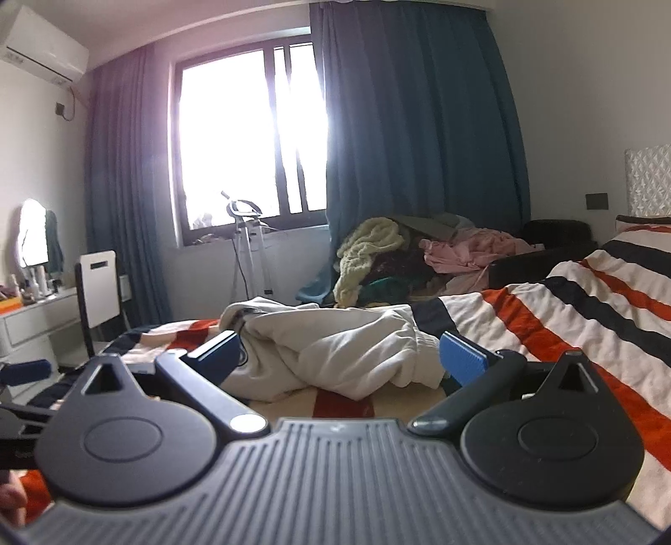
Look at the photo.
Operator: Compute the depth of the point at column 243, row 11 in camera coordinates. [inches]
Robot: Estimated at 61.9 in.
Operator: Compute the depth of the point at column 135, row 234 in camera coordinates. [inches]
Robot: Estimated at 70.2 in.
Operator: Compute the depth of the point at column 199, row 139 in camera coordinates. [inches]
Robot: Estimated at 77.8 in.
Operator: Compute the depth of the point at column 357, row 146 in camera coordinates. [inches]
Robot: Estimated at 70.8 in.
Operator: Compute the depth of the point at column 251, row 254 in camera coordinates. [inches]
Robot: Estimated at 72.6 in.
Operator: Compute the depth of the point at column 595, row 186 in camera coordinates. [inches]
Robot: Estimated at 49.1 in.
